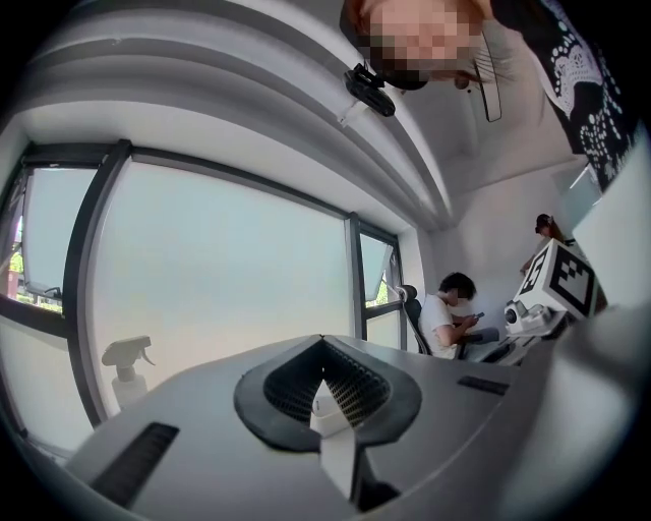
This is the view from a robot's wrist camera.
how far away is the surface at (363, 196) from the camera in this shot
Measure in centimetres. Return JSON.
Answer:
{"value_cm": 106.4}
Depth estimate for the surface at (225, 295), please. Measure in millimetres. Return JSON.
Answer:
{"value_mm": 662}
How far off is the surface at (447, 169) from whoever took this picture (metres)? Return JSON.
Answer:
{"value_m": 1.958}
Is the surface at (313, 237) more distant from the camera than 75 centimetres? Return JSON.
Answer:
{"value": true}
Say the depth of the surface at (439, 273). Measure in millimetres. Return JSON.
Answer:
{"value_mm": 2058}
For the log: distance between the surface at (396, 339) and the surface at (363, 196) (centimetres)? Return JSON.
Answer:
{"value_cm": 162.8}
